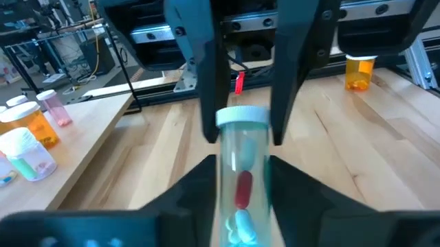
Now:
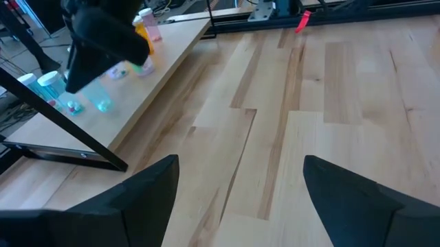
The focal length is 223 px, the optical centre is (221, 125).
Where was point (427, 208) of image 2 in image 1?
on the gripper
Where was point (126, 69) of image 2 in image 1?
[14, 173]
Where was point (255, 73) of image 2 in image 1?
[189, 151]
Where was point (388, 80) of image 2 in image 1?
[324, 144]
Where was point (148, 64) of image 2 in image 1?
[47, 162]
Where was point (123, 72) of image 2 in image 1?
[7, 178]
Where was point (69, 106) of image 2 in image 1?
out of view
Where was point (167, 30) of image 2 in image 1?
[79, 111]
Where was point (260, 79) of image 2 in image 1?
[195, 160]
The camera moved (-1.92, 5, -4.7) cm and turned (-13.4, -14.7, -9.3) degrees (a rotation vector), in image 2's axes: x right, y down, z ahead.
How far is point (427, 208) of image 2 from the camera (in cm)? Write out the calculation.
In image 1: it moves with the camera, so can't triangulate
Estimated depth ≈ 5.8 cm
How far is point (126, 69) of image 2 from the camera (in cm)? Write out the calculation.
In image 1: (14, 173)
Lens distortion: small
Without the rotation = (14, 173) rotated by (13.4, 14.7, 9.3) degrees = (102, 93)
Disparity in x = 102 - 126 = -24 px
Pixels from centre = 102 - 221 = -119 px
Depth = (focal length * move right - pixels from centre * move ahead) / disparity = (223 * (-1.92) - (-119) * (-4.7)) / (-24) = (-428.16 - 559.3) / (-24) = -987.46 / (-24) = 41.1 cm
